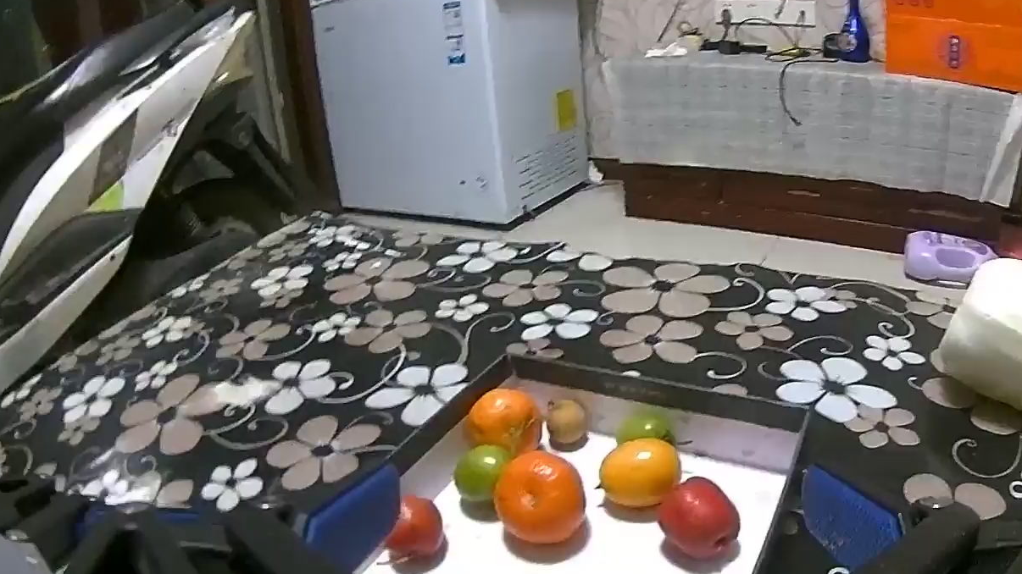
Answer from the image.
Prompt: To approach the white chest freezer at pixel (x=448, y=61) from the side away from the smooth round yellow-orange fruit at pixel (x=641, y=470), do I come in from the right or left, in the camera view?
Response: left

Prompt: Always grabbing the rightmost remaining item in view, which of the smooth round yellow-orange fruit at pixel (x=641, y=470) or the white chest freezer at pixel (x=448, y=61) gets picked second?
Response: the white chest freezer

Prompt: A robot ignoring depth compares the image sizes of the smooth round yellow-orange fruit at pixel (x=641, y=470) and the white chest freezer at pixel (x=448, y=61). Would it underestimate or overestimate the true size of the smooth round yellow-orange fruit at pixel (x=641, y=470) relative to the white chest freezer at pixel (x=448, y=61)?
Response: overestimate

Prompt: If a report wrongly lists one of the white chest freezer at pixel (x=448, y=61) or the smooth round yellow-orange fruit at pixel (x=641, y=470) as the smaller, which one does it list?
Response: the white chest freezer

